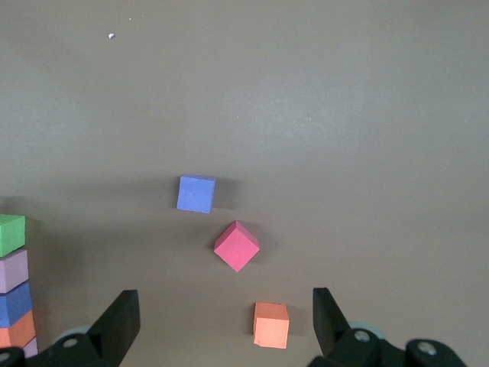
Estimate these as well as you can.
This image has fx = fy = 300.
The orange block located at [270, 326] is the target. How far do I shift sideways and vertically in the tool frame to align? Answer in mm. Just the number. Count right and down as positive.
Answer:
(60, 252)
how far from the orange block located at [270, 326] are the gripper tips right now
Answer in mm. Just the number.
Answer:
447
